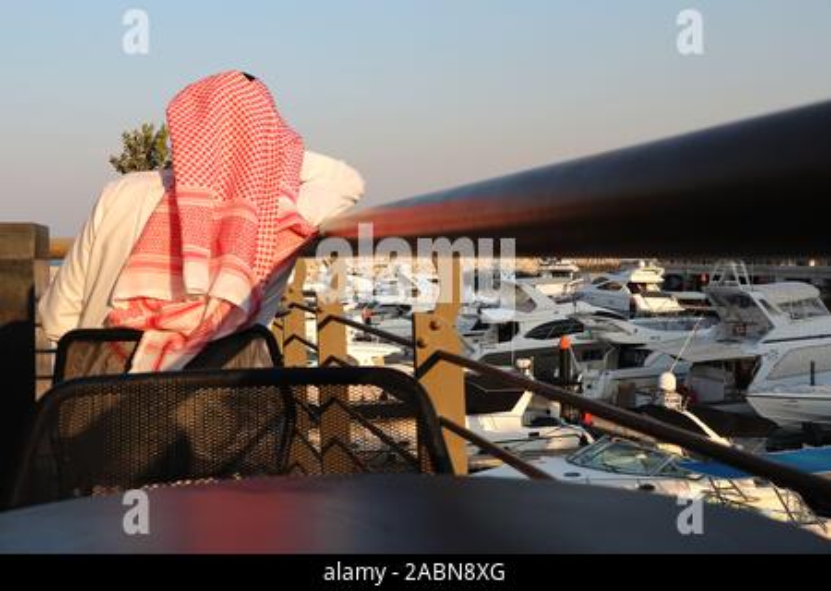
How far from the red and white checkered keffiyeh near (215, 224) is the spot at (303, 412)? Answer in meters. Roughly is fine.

0.7 m.

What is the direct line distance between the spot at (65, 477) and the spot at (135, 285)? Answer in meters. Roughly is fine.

0.8 m.

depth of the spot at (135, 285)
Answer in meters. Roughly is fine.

3.0 m.

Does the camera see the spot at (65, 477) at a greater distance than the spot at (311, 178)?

No.

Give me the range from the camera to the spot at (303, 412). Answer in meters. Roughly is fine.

2.4 m.

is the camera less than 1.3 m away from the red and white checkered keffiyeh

No.

